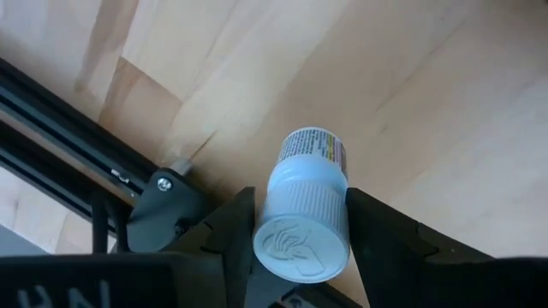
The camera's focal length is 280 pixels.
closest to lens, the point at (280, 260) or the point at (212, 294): The point at (212, 294)
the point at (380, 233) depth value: 3.0 inches
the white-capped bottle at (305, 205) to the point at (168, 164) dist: 5.7 inches
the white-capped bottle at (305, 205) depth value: 3.5 inches
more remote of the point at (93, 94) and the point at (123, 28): The point at (93, 94)
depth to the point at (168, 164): 8.0 inches
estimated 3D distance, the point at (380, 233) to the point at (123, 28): 6.9 inches
